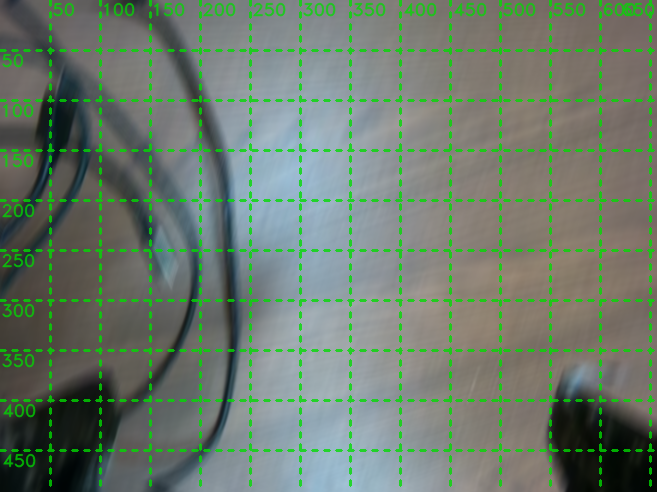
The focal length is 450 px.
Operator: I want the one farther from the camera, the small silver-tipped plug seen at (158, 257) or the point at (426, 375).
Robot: The point at (426, 375)
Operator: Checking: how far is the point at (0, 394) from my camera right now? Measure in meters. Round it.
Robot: 0.25 m
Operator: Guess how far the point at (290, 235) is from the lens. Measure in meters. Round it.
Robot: 0.29 m
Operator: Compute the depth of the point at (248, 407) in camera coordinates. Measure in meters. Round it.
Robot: 0.29 m
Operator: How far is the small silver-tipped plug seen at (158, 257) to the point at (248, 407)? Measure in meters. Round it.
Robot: 0.11 m
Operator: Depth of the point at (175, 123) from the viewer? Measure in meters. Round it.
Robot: 0.27 m
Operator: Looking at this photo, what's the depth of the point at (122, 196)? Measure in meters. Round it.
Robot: 0.26 m
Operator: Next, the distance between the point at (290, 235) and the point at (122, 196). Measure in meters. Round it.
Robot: 0.10 m
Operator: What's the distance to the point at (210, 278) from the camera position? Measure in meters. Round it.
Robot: 0.28 m
